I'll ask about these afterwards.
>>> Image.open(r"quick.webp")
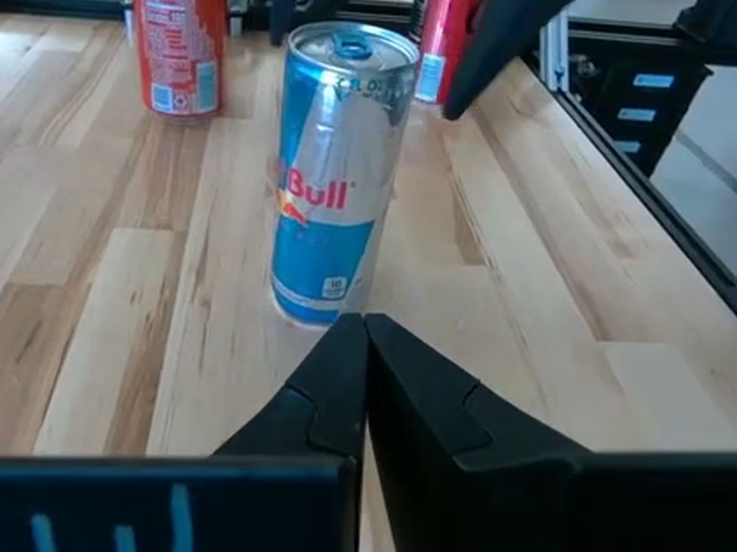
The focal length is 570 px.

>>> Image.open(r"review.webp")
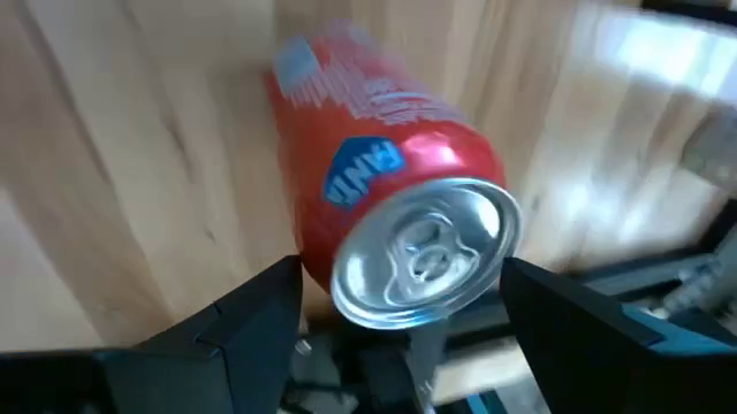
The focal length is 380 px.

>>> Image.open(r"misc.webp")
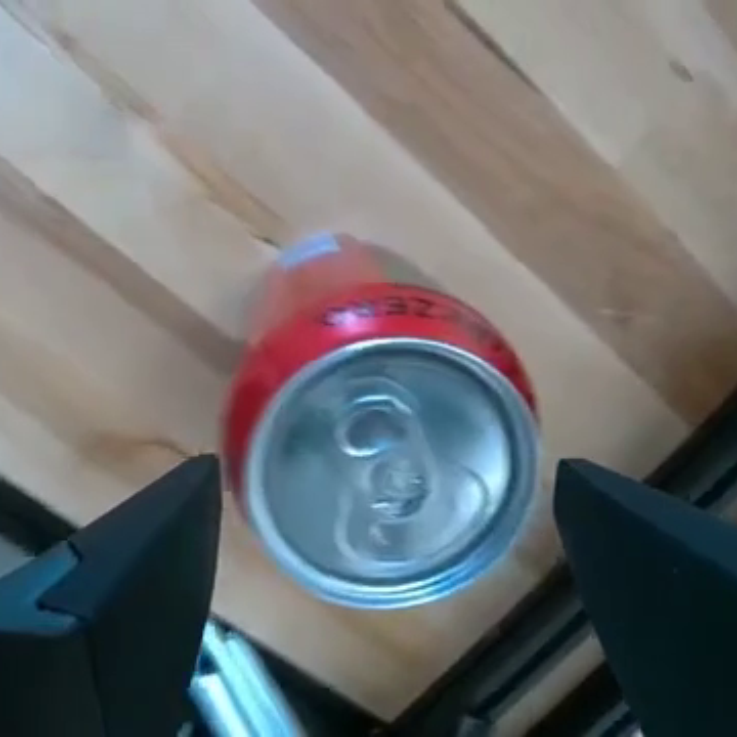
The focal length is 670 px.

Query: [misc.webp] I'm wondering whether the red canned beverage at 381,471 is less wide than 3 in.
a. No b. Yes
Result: b
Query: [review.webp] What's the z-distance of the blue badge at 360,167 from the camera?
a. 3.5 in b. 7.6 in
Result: a
